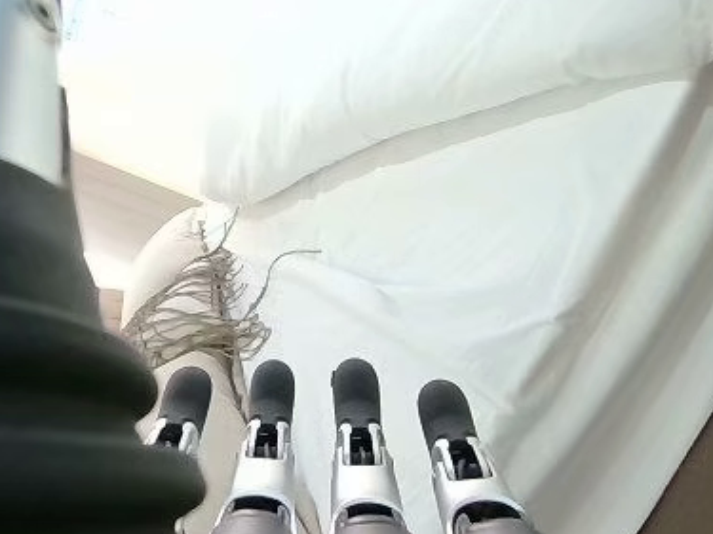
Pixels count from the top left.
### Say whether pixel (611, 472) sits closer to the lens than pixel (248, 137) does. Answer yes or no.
Yes

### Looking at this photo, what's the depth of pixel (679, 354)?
Approximately 20.1 inches

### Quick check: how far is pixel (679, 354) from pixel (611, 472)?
Approximately 4.3 inches

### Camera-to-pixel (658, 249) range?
Approximately 19.5 inches

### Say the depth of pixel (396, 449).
Approximately 22.9 inches

